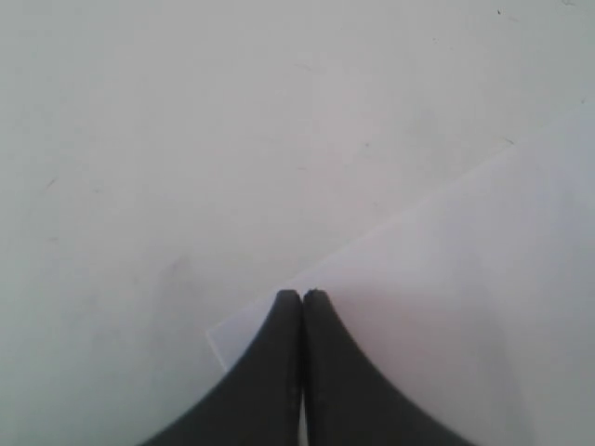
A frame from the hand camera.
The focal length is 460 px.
point (405, 257) range from camera (millimeters): 162
the paper seen at (464, 278) range from camera (millimeters): 171
point (153, 288) range from camera (millimeters): 118
point (287, 428) range from camera (millimeters): 62
point (512, 195) range from camera (millimeters): 205
point (69, 61) range from camera (millimeters): 134
distance from camera to point (247, 183) (millimeters): 145
